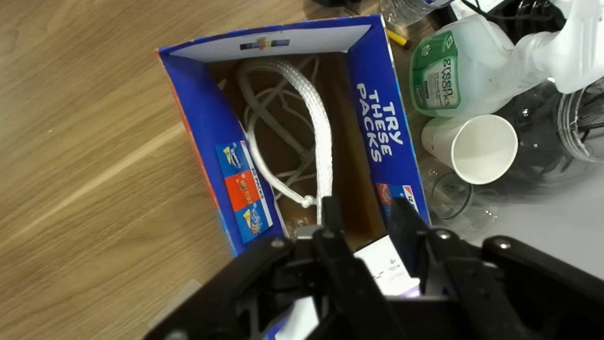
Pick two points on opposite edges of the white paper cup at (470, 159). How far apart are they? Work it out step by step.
Real span ~ 8.6 cm
Opposite edges: (468, 117), (472, 183)
Span in the image = sqrt((472 - 468)**2 + (183 - 117)**2) = 66 px
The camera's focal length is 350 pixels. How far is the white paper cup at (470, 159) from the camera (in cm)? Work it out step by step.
Distance from the camera = focal length * real span / span in the image = 350 * 8.6 / 66 = 45.6 cm
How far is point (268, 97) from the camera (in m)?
0.470
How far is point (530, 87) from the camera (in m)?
0.354
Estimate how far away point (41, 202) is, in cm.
43.9
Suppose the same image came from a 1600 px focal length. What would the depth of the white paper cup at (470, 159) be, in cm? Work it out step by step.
Distance from the camera = focal length * real span / span in the image = 1600 * 8.6 / 66 = 208.5 cm
